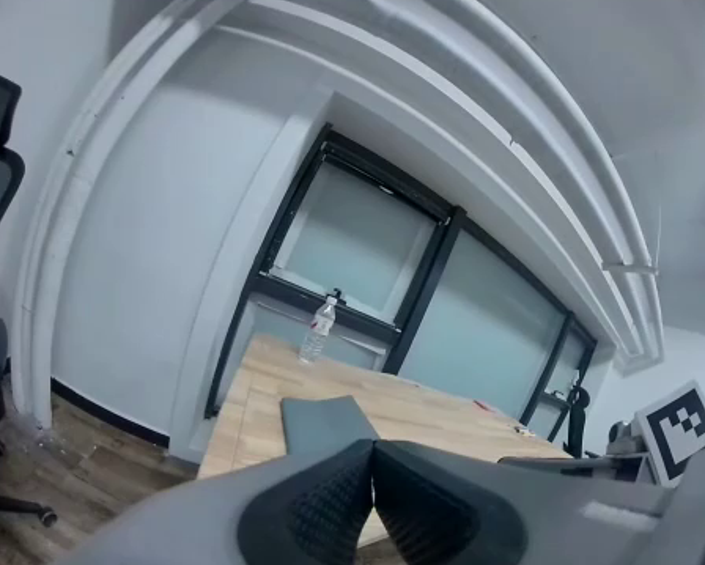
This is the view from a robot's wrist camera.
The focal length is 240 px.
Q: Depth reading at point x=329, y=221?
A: I'd estimate 4.3 feet.
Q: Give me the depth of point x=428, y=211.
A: It's 4.6 feet away.
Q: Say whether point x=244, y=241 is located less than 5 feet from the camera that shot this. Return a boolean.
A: true
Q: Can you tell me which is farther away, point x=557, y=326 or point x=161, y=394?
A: Farther: point x=557, y=326
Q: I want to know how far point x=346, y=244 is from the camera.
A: 4.4 feet from the camera.
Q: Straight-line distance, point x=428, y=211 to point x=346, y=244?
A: It's about 1.7 feet.
